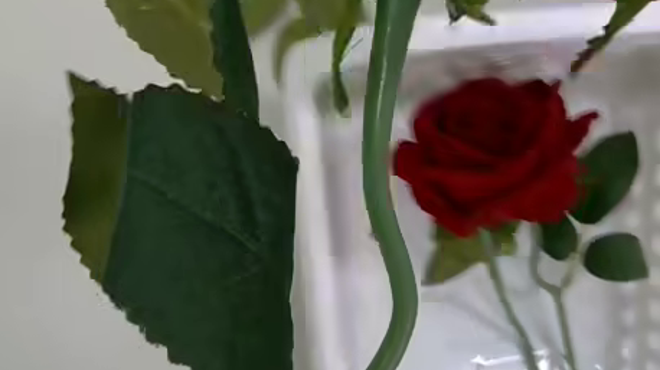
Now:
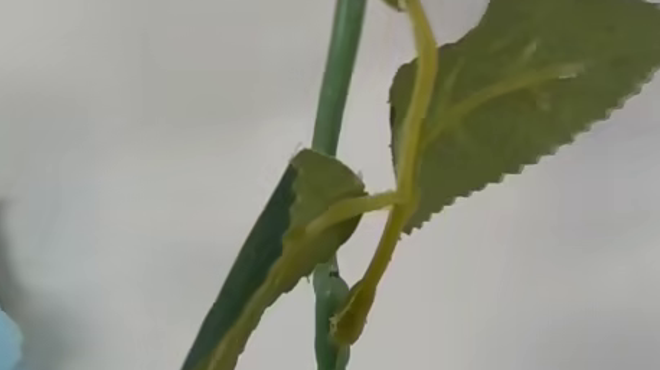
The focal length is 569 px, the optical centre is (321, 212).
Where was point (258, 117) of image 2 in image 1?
out of view
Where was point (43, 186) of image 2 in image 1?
out of view
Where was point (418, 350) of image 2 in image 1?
out of view
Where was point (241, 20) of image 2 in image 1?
out of view
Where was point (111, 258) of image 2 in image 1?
out of view
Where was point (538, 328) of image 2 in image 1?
out of view
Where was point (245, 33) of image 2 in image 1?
out of view
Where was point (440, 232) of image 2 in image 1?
out of view
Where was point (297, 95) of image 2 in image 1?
out of view
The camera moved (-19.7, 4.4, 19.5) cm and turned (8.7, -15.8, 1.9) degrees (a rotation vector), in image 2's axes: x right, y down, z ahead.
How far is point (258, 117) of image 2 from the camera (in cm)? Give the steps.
In image 1: out of view, so can't triangulate
Depth by eye ≈ 19.6 cm
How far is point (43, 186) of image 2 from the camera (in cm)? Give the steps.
In image 1: out of view, so can't triangulate
Depth by eye ≈ 20.6 cm
